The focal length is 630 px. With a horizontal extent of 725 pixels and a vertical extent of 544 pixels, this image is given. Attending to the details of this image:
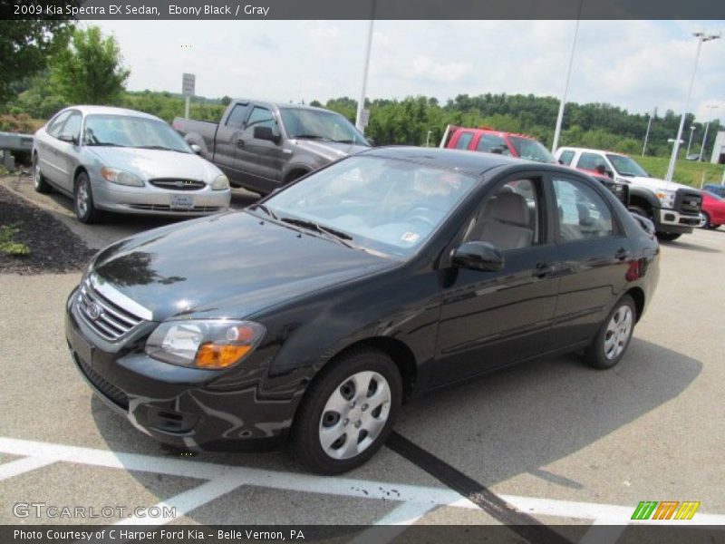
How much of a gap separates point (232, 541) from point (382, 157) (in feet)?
9.34

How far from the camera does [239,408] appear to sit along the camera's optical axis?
2.80 m

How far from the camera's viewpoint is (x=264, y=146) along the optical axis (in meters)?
10.3

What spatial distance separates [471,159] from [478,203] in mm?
639

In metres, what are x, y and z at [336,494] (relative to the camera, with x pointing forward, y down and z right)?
(3.03, 1.08, -0.13)

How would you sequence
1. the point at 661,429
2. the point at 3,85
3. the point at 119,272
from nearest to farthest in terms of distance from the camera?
the point at 119,272 < the point at 661,429 < the point at 3,85

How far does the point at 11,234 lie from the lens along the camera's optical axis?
21.0ft

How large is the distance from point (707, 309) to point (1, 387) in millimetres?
7883

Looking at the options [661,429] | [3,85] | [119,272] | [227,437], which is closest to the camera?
[227,437]

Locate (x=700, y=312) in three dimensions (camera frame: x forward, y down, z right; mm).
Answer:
(7855, 506, 4250)

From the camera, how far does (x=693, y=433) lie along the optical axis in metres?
4.27

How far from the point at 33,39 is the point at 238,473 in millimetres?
6876

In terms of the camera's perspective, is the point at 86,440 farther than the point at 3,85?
No

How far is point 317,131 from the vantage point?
10.3m

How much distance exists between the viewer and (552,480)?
3.43 meters

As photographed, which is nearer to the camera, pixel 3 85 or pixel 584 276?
pixel 584 276

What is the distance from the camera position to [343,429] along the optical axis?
3143 mm

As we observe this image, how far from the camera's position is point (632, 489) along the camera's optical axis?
344cm

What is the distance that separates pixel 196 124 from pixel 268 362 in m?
10.4

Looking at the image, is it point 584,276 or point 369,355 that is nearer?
point 369,355

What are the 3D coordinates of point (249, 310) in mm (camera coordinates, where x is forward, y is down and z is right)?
(2859, 176, -516)

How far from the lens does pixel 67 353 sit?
4234mm

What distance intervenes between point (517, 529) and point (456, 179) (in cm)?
209
